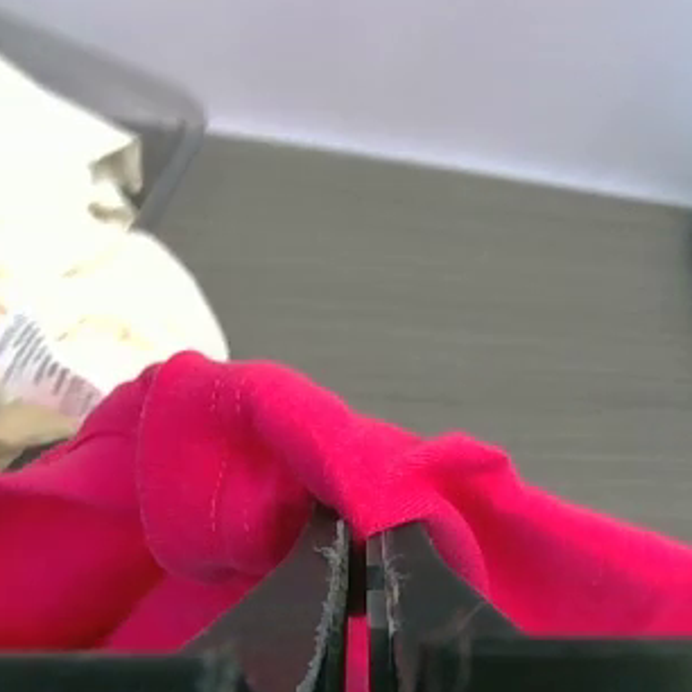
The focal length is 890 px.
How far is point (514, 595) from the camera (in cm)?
17.5
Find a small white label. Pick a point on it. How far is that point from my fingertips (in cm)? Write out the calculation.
Where the fingertips would meet: at (366, 500), depth ~ 14.9 cm
Small white label: at (30, 374), depth ~ 48.8 cm
Forward = object depth - fingertip depth = 48.8 - 14.9 = 33.9 cm
Right of the fingertips ~ -19.3 cm
Down from the fingertips ~ -2.8 cm
Straight-line distance = sqrt(forward**2 + right**2 + down**2) = sqrt(33.9**2 + (-19.3)**2 + (-2.8)**2) = 39.1 cm
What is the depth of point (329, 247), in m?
0.761
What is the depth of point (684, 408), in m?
0.790
